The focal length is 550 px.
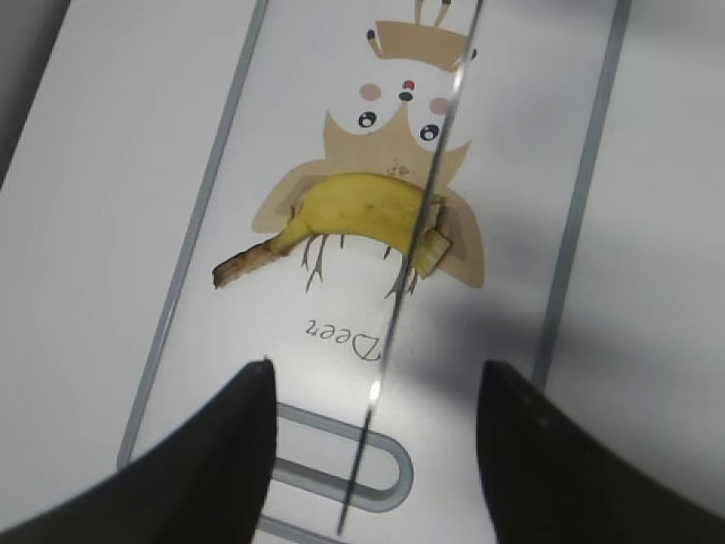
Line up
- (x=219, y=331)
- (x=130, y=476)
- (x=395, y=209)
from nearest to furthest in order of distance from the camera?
1. (x=130, y=476)
2. (x=395, y=209)
3. (x=219, y=331)

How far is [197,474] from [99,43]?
0.373 metres

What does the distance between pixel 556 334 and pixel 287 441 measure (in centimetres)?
16.4

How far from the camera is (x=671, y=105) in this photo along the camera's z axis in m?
0.311

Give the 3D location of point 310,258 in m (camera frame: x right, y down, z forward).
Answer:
(-0.033, 0.002, 0.330)

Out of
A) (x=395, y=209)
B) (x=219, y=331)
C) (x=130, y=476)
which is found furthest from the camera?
(x=219, y=331)

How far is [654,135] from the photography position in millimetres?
310

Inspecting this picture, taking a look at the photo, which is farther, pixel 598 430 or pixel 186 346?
pixel 186 346

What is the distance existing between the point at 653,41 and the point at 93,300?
1.200 ft

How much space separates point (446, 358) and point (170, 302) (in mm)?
171

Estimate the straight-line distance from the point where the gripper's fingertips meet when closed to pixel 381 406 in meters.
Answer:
0.203

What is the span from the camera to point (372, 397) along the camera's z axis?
1.039 feet

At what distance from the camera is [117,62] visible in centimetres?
36.7

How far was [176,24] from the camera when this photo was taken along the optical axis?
363 mm

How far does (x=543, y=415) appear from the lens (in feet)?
0.305

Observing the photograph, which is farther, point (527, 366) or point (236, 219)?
point (236, 219)

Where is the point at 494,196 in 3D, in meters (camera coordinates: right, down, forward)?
(0.074, -0.034, 0.318)

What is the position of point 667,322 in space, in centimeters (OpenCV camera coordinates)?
(16.1, 3.5, 30.0)

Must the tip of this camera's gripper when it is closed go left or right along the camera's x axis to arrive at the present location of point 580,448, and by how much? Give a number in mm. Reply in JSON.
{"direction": "right", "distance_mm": 30}

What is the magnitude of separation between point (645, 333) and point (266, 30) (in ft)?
0.935

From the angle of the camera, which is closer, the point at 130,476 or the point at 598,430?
the point at 130,476

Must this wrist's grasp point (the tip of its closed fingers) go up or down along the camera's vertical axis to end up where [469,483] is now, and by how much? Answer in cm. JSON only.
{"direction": "down", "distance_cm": 9.1}

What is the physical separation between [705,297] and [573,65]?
147mm

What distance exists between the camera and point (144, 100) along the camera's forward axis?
0.361 meters

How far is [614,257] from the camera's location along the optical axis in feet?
1.006

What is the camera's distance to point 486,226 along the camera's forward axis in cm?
31.7

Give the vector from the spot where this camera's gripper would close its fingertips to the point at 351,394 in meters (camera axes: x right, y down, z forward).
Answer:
(-0.010, 0.047, 0.198)
